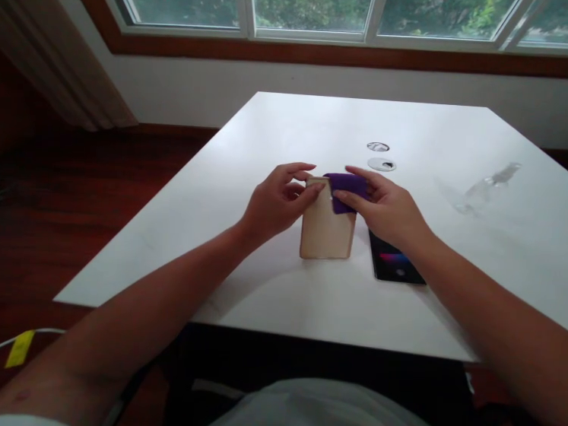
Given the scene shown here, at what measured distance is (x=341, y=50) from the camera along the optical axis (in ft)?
4.524

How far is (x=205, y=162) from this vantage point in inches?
22.29

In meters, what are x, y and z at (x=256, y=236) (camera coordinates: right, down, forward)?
(-0.034, 0.037, 0.314)

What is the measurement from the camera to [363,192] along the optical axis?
318 mm

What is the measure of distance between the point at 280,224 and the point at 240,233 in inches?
2.05

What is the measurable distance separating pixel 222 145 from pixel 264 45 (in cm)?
139.0

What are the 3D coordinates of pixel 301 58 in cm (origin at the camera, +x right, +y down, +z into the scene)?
(12.9, -150.7, 155.5)

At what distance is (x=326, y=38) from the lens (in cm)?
119.0

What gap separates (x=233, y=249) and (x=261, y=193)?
0.098 m

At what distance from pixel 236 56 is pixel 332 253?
193.0cm

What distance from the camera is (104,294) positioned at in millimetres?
354

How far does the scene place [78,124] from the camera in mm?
1970

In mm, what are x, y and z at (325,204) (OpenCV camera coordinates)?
(59, -16, 332)

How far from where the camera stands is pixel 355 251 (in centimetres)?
38.1

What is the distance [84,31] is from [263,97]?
1.442 m

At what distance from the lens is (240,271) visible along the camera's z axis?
0.341 meters

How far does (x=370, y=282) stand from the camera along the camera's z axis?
35.0cm

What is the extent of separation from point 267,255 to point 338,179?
16.9 cm
